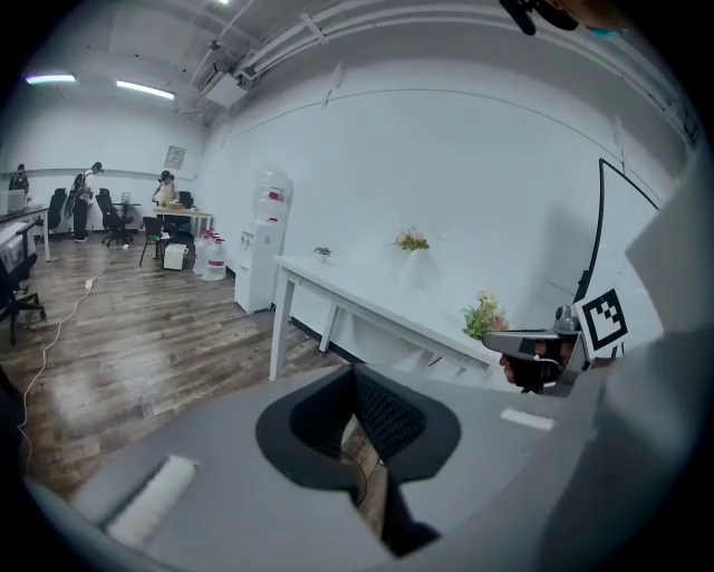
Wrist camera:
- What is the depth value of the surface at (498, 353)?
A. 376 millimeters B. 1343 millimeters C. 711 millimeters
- A
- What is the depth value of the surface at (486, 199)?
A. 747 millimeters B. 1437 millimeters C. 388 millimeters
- A
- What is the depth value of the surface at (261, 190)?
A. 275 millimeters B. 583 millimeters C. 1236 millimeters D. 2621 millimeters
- C
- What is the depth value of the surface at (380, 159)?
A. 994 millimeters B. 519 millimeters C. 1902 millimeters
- A
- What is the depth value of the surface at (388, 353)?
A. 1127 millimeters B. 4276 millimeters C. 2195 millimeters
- A
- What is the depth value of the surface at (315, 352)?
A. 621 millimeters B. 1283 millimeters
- B
